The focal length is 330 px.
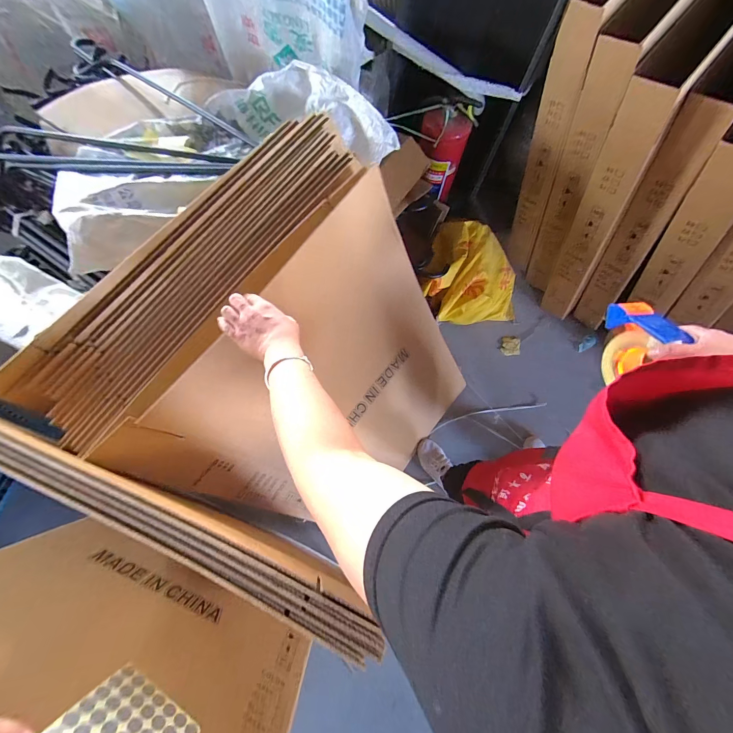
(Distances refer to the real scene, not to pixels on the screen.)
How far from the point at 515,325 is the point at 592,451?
121.0 cm

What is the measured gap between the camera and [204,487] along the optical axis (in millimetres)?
704

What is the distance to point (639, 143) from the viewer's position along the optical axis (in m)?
0.736

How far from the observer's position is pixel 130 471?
23.04 inches

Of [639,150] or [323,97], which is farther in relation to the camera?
[323,97]

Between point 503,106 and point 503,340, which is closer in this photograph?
point 503,106

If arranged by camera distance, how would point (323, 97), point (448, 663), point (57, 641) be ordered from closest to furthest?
point (448, 663), point (57, 641), point (323, 97)

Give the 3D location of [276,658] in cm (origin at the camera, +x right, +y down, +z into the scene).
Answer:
(-21.2, 69.0, 78.7)

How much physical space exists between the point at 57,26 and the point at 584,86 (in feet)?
6.061

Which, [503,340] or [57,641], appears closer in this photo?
[57,641]

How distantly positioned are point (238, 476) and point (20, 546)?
0.502m

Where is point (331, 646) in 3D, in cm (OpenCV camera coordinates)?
(-4.0, 32.1, 38.2)

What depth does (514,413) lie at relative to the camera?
128.2 cm

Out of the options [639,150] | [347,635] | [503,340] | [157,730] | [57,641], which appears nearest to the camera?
[347,635]

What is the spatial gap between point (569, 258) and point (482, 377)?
49.8cm

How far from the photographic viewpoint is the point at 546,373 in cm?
130.7

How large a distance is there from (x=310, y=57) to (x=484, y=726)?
1.350m

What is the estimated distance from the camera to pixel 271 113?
0.940 m

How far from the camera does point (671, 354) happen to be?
0.461 metres

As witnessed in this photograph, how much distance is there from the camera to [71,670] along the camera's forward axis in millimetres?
590

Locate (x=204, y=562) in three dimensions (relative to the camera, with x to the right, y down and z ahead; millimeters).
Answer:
(-196, 237, 403)

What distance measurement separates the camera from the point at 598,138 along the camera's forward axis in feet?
2.705

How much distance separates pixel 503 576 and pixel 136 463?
64.4 cm
